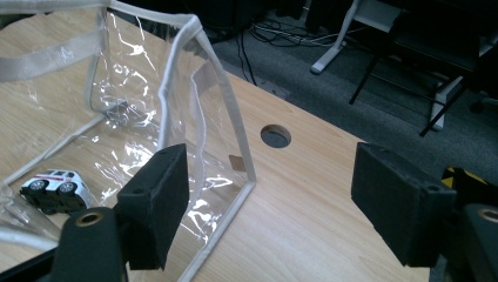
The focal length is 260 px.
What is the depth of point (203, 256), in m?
0.27
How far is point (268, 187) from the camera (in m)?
0.34
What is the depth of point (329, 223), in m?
0.32
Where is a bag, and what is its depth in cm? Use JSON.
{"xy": [116, 91], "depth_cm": 37.3}
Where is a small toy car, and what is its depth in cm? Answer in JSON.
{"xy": [55, 190], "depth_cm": 25.4}
